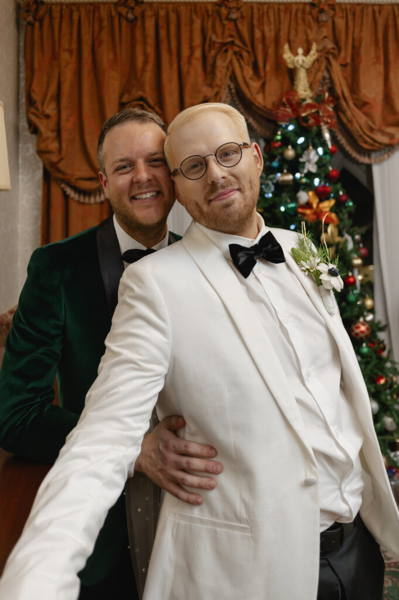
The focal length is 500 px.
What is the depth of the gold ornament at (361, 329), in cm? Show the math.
Edges: (360, 319), (360, 339)
Actual size ≈ 14.6 cm
Apparent size = 339 − 319 = 20 px
Depth = focal length × actual size ÷ apparent size = 500 × 14.6 ÷ 20 = 365.0 cm
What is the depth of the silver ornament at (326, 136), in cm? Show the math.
Edges: (323, 123), (330, 148)
Actual size ≈ 21.1 cm
Apparent size = √((330 − 323)² + (148 − 123)²) = 26 px
Depth = focal length × actual size ÷ apparent size = 500 × 21.1 ÷ 26 = 405.8 cm
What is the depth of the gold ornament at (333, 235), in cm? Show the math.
Edges: (320, 238), (343, 238)
Actual size ≈ 17.3 cm
Apparent size = 343 − 320 = 23 px
Depth = focal length × actual size ÷ apparent size = 500 × 17.3 ÷ 23 = 376.1 cm
